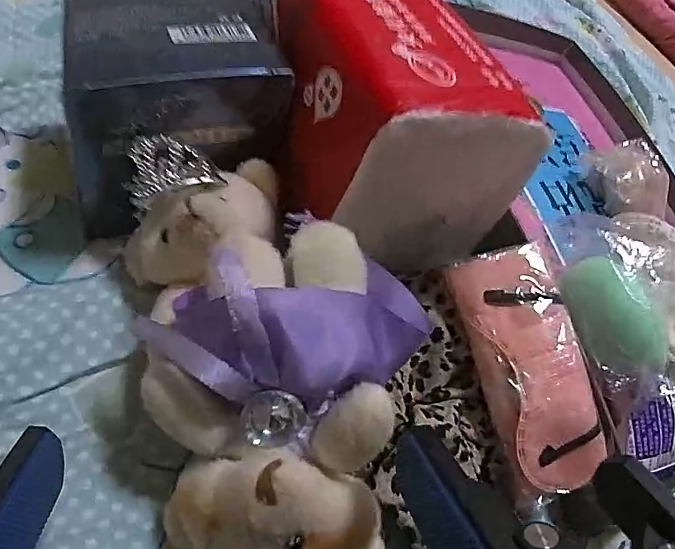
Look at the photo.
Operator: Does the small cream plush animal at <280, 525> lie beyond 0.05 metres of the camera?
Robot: yes
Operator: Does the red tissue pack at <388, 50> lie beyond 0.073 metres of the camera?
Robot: yes
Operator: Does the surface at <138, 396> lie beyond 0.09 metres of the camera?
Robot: yes
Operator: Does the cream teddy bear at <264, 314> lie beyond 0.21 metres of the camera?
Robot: no
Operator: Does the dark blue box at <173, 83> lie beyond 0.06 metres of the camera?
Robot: yes
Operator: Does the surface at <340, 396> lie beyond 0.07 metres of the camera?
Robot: yes
